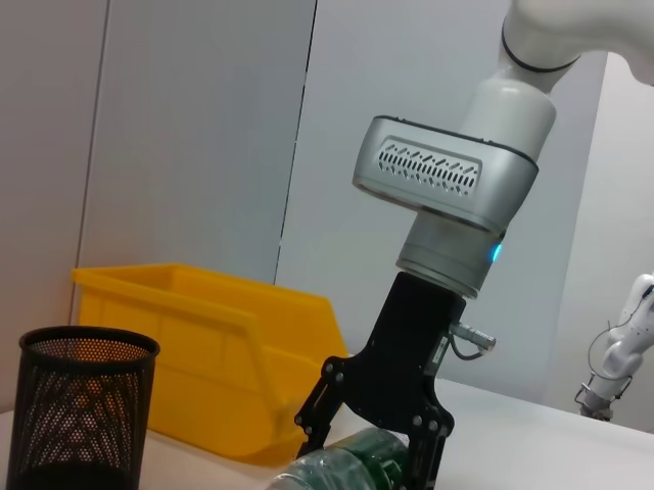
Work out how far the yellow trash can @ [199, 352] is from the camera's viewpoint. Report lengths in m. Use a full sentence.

From the lens, the yellow trash can @ [199, 352] is about 0.489 m away.

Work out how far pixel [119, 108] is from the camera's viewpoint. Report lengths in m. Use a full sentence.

From the lens, pixel [119, 108] is about 0.575 m away.

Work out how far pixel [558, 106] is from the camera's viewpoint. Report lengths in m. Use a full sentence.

From the lens, pixel [558, 106] is about 0.799 m away.

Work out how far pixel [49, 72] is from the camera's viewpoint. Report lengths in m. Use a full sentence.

From the lens, pixel [49, 72] is about 0.499 m away.

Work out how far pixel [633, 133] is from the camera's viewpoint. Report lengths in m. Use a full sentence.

From the lens, pixel [633, 133] is about 2.204 m away.

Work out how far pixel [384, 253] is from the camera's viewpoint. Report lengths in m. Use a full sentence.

From the lens, pixel [384, 253] is about 0.879 m away.

